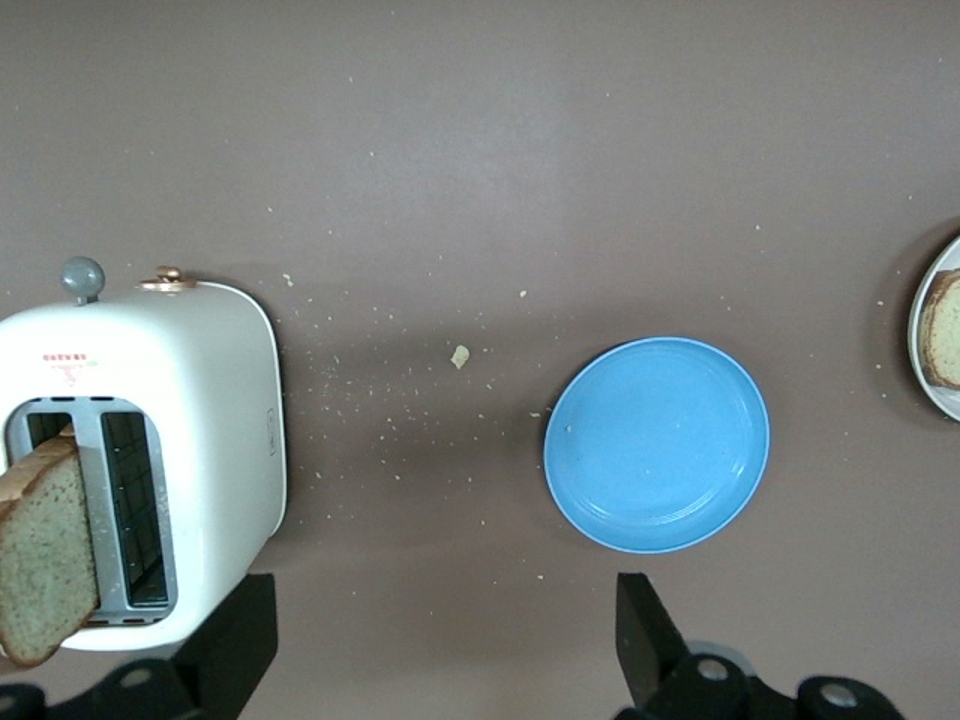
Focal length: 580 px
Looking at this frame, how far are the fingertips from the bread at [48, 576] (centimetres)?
28.5
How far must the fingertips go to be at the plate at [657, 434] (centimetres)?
38.9
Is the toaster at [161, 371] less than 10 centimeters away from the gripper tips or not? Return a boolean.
False
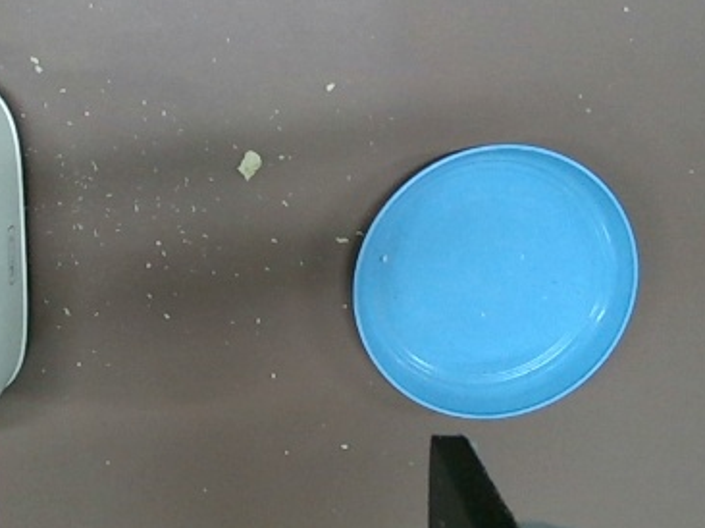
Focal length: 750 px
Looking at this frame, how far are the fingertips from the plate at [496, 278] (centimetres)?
40.4
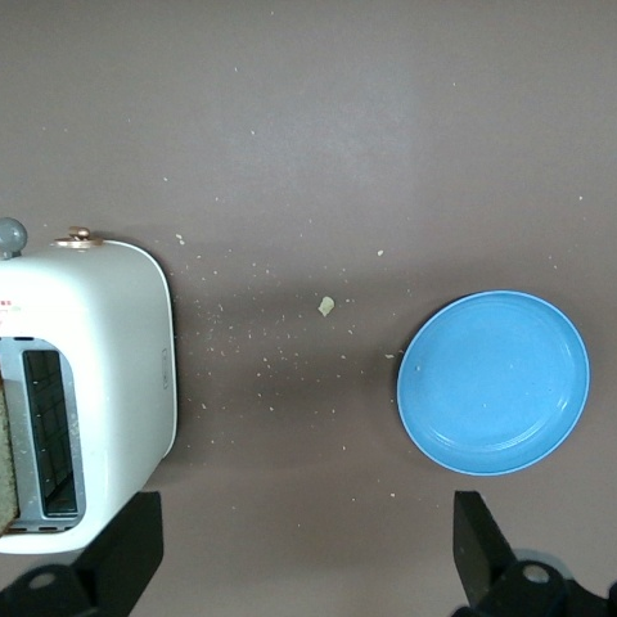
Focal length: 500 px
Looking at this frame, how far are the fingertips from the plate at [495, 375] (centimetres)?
39.5
